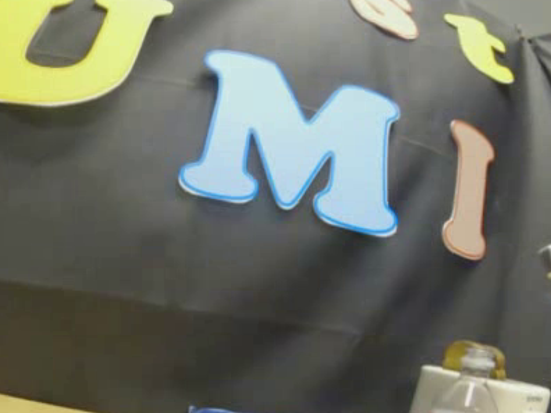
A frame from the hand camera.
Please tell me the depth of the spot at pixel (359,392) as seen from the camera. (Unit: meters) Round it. 0.66 meters
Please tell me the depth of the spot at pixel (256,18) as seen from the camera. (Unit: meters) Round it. 0.84 meters
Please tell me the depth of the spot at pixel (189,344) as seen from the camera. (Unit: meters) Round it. 0.59 meters
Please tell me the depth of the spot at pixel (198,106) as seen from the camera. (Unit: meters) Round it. 0.72 meters
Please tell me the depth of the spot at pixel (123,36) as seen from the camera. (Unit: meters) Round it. 0.71 meters
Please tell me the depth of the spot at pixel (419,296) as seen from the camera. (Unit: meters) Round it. 0.75 meters
